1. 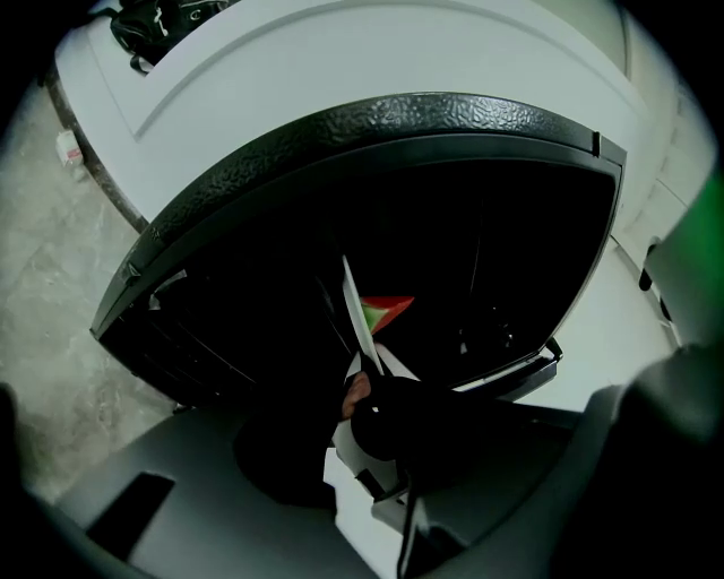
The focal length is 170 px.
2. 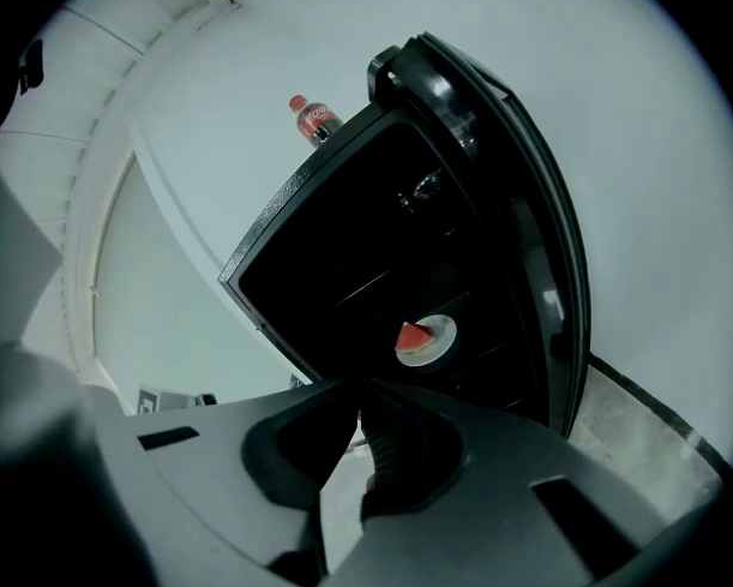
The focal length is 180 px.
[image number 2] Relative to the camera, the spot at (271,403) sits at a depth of 6cm.
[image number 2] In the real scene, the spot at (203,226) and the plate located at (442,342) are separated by 89cm, point to point.
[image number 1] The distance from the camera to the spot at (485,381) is 24cm.
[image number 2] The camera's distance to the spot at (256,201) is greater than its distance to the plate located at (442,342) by 14cm.
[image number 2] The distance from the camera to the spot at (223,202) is 51cm.
